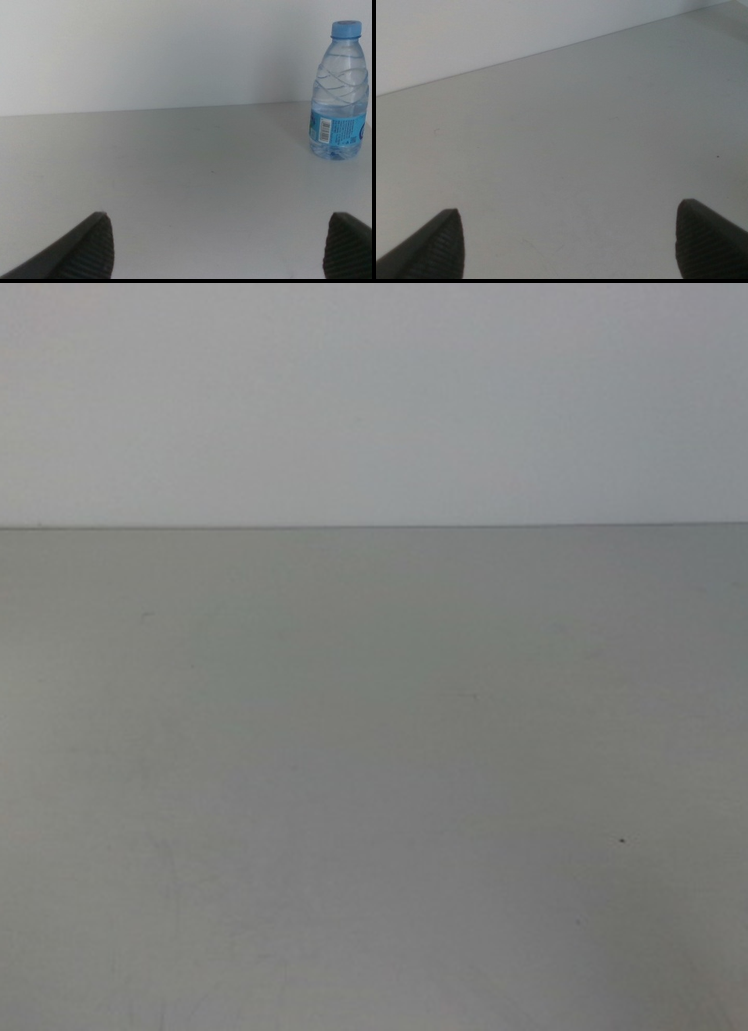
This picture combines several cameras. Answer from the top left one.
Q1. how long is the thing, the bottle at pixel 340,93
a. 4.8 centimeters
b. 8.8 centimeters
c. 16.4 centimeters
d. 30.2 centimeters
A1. c

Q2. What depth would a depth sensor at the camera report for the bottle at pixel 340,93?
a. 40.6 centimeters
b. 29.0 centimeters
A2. a

